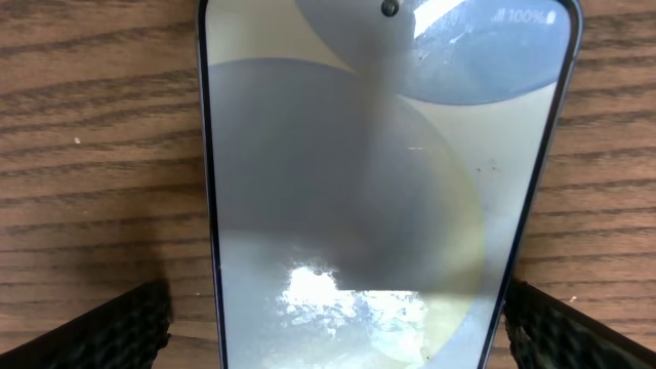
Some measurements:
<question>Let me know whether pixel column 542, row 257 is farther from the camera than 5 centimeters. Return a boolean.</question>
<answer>true</answer>
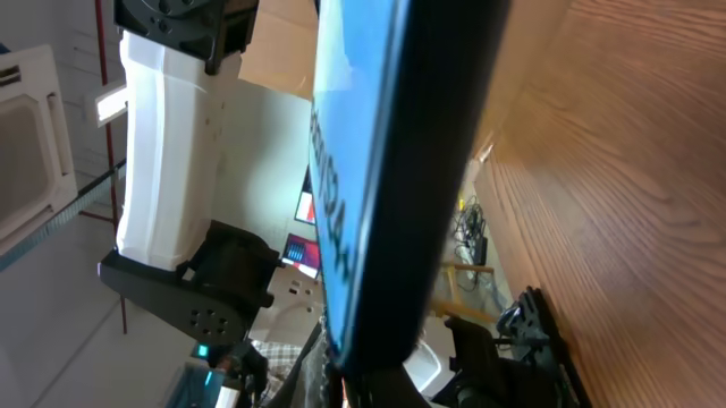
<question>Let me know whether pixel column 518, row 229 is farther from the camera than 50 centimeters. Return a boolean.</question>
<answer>true</answer>
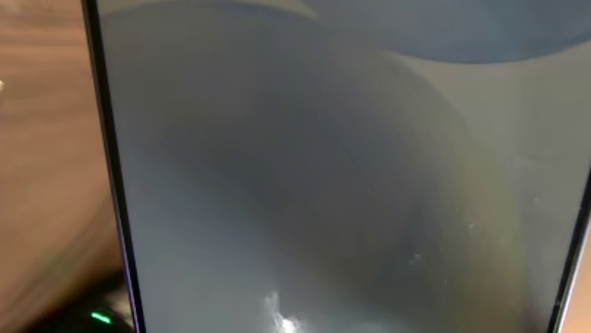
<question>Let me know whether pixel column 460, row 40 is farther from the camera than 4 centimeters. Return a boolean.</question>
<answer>true</answer>
